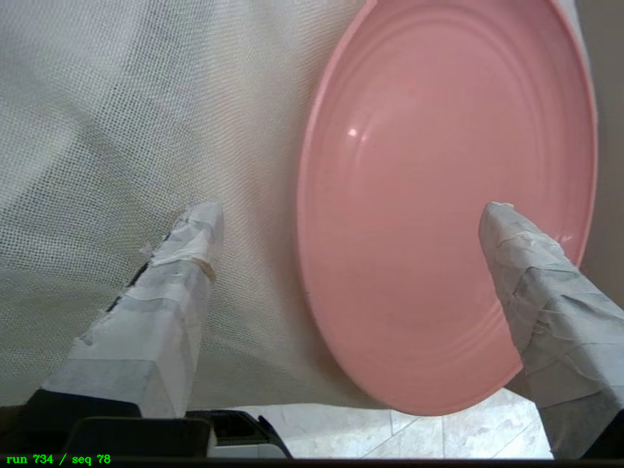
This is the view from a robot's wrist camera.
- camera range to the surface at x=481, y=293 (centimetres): 22.4
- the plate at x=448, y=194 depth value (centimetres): 20.5
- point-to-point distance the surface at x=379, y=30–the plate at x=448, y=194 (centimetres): 8.2
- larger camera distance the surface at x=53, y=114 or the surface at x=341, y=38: surface at x=341, y=38
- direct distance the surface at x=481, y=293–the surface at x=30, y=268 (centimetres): 20.1
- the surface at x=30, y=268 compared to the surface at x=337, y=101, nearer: surface at x=30, y=268
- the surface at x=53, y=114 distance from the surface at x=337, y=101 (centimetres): 9.7
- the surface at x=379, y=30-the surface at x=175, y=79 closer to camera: surface at x=175, y=79
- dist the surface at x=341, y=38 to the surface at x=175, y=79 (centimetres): 5.9
